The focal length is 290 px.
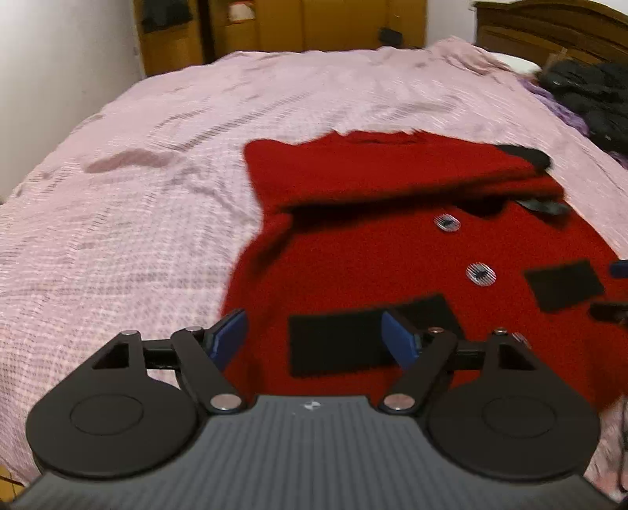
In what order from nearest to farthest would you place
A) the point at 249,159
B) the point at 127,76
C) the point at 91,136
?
the point at 249,159, the point at 91,136, the point at 127,76

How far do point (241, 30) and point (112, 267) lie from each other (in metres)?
2.878

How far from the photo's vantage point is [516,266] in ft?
0.738

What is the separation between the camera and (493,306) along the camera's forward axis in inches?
7.82

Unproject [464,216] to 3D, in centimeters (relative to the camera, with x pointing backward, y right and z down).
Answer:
(-28.3, 15.8, -3.3)

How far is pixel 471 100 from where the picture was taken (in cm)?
60.3

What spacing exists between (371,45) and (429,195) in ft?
9.057

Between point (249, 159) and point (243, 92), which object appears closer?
point (249, 159)

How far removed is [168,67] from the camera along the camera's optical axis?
2.517 meters

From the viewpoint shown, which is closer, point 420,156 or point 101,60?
point 420,156

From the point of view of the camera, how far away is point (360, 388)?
16.5 cm

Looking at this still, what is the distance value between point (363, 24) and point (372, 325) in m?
2.902

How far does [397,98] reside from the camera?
0.563 metres

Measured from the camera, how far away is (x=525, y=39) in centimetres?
97.4

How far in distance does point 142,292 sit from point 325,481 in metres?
0.249

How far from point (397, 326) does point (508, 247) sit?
0.203 metres

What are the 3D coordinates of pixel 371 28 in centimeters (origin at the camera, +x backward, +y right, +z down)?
(-216.7, 52.6, -205.4)

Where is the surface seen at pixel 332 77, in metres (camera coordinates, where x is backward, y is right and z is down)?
(-0.755, 0.048, -0.495)

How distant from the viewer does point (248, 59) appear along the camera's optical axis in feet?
3.601

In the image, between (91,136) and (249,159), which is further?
(91,136)

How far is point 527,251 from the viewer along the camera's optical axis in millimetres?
237

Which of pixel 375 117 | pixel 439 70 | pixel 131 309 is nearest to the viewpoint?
pixel 131 309

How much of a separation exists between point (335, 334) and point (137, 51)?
3.794 meters
